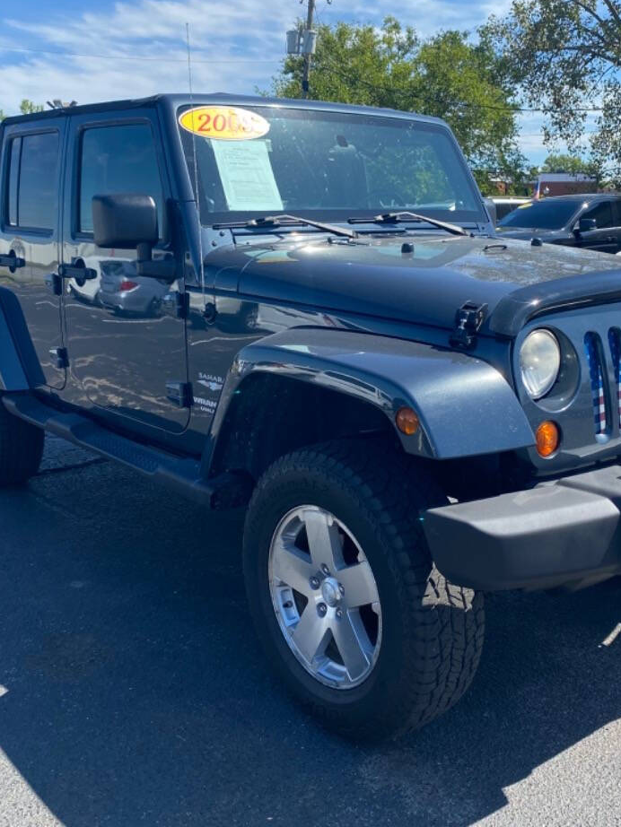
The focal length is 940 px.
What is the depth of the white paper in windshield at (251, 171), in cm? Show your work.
Opposite edges: (238, 140), (256, 211)
Real span ~ 29.2 cm
Span in pixels = sqrt((256 - 238)**2 + (211 - 140)**2) = 73 px
Depth = focal length * real span / span in pixels = 940 * 29.2 / 73 = 376.0 cm
